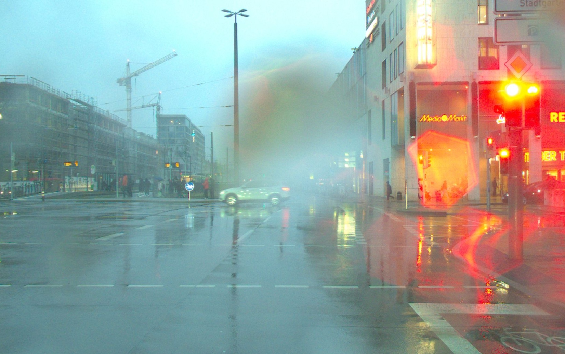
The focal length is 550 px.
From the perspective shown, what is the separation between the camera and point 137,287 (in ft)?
25.5

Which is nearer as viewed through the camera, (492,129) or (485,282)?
(485,282)

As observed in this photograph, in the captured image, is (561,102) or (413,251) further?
(561,102)

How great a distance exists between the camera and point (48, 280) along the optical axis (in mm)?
7952

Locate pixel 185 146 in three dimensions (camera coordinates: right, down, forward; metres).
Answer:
(-6.83, -2.07, 39.41)

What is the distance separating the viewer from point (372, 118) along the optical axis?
5896 centimetres

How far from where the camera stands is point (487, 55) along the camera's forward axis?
10.7m

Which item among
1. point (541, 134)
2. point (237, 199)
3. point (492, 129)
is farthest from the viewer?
point (541, 134)

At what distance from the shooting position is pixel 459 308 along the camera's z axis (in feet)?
21.8

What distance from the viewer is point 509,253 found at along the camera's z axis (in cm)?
1106

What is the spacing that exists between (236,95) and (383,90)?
15893mm

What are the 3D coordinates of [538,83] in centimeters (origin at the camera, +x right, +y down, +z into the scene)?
(2084, -723, 4428)

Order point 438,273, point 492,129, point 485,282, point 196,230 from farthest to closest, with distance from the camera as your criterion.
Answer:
1. point 196,230
2. point 492,129
3. point 438,273
4. point 485,282

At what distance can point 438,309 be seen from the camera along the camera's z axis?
21.9 feet

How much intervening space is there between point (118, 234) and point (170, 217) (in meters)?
24.4

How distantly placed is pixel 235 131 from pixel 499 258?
3634cm

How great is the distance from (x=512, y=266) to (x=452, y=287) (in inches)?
117

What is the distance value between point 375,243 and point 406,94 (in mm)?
16782

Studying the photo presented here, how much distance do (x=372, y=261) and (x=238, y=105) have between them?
21.2m

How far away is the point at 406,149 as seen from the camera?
45.4 m

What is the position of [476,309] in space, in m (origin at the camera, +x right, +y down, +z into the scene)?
(2.34, 1.52, 6.58)

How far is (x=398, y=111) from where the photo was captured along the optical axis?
158ft

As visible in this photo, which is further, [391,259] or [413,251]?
[391,259]
